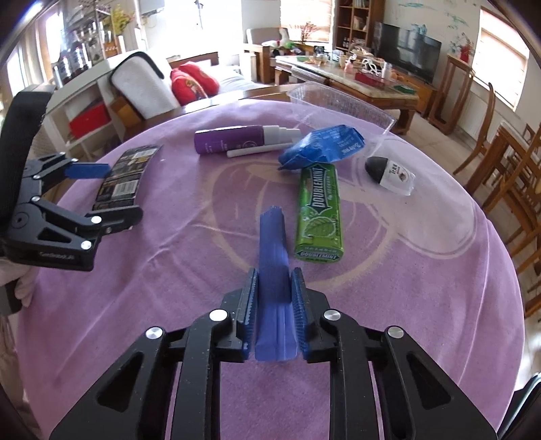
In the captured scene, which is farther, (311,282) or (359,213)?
(359,213)

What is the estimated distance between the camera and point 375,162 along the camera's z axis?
0.177m

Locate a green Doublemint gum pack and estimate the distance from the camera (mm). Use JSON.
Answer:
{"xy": [320, 211], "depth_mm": 133}

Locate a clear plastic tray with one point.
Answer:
[334, 102]

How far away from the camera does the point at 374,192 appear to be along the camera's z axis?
16.8 centimetres

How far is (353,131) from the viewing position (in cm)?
17.1

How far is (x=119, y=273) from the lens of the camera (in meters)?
0.126

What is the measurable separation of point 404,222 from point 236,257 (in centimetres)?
13.6

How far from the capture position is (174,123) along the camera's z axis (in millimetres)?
247

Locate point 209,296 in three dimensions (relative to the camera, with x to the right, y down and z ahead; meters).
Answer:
(-0.038, 0.043, 0.120)

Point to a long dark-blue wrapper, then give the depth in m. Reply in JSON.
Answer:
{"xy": [273, 243], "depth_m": 0.128}

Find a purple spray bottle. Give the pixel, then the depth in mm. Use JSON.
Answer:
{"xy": [233, 139], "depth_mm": 192}

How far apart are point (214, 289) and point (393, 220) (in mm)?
145

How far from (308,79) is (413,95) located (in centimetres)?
99.5

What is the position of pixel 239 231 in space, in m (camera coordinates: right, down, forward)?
(-0.022, 0.003, 0.148)

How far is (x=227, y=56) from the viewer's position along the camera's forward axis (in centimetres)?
240.6

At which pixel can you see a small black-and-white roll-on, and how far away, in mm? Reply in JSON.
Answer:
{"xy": [391, 172], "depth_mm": 169}

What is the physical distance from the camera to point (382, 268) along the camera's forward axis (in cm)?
12.8

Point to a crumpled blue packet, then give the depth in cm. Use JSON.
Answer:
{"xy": [321, 147], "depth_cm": 15.6}

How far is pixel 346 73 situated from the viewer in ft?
4.629

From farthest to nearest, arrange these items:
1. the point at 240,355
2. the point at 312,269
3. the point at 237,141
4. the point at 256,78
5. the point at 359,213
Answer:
1. the point at 256,78
2. the point at 237,141
3. the point at 359,213
4. the point at 312,269
5. the point at 240,355

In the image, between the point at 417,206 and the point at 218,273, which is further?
the point at 417,206

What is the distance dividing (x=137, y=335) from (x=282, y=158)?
0.576 ft
